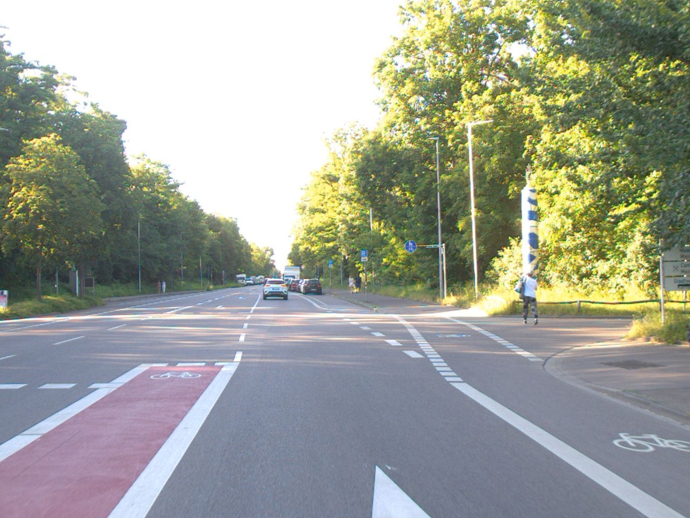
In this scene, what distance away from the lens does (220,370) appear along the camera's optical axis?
13.5m

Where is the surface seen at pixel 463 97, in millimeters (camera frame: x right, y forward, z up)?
(6745, 48711, 8777)

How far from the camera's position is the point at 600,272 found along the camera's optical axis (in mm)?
35679

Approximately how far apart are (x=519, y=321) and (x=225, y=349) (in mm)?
12455

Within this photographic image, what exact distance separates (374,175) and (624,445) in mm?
45223

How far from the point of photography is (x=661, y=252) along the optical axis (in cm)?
1547

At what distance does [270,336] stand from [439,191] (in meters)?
26.8

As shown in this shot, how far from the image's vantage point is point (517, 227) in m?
43.8

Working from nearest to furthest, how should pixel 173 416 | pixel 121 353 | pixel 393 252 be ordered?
1. pixel 173 416
2. pixel 121 353
3. pixel 393 252

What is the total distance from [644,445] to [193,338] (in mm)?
14618

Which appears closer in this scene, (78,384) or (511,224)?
(78,384)

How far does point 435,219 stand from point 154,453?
143ft

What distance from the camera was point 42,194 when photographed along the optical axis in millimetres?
42106

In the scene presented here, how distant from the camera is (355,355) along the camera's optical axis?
16.3 meters

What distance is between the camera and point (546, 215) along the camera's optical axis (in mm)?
41648

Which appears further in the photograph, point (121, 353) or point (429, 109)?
point (429, 109)

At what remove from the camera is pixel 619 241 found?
114 ft

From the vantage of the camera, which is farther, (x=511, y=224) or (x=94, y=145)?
(x=94, y=145)

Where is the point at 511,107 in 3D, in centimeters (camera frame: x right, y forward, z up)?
(880, 4538, 765)

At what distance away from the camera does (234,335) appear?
21828mm

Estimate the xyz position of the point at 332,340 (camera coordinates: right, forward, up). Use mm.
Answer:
(-297, 19758, -1814)

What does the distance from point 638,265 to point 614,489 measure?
29604 millimetres

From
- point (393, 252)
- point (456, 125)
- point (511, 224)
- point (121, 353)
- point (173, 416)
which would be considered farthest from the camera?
point (393, 252)
